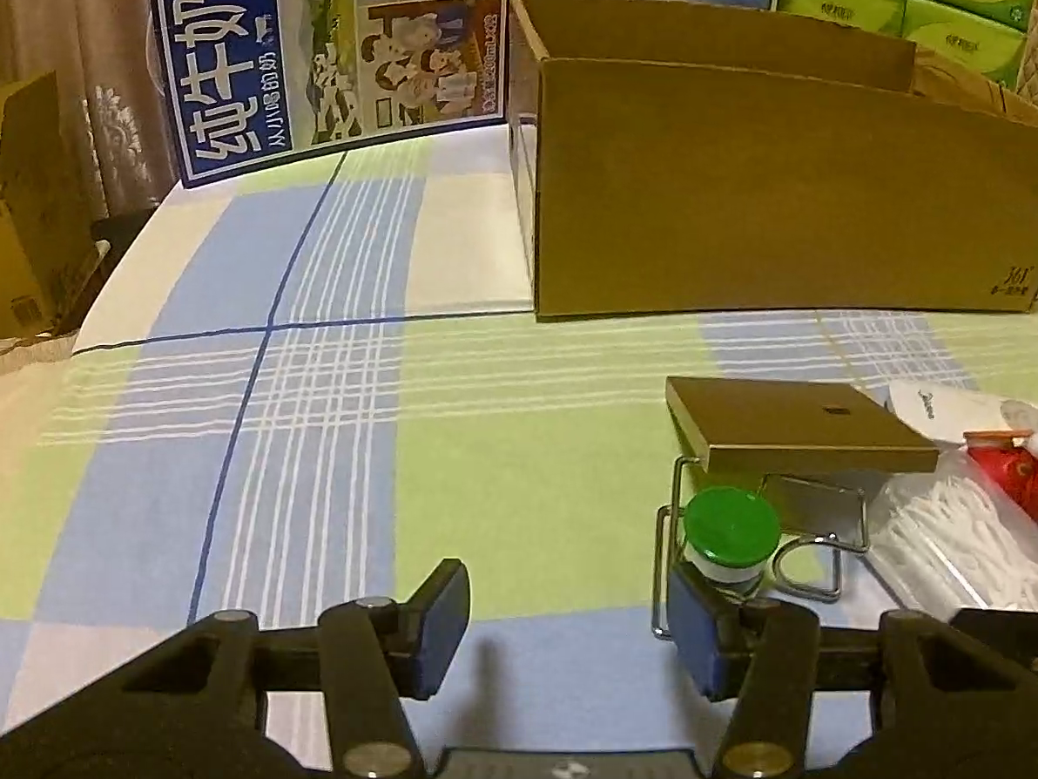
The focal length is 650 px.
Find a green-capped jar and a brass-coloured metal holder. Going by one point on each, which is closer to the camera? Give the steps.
Green-capped jar: at (729, 534), depth ≈ 18.4 cm
Brass-coloured metal holder: at (831, 543), depth ≈ 21.7 cm
Comparison: 18.4 < 21.7
Answer: green-capped jar
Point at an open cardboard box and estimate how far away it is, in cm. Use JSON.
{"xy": [795, 212], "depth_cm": 28.6}
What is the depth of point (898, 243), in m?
0.305
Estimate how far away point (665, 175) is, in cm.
26.6
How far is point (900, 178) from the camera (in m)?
0.276
